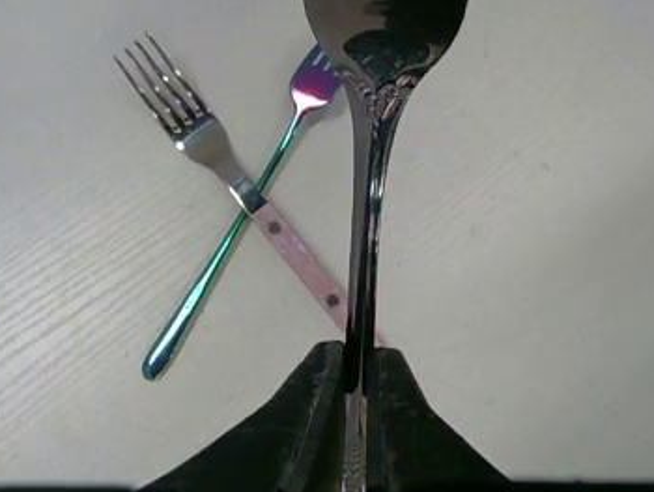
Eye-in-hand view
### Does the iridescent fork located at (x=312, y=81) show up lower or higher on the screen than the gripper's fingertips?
higher

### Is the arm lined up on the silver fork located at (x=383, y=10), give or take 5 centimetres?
no

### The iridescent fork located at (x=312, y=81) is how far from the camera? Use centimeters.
37.0

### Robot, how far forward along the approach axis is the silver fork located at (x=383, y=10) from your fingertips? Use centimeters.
2.2

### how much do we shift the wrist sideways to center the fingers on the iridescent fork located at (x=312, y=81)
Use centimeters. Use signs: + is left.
3.3

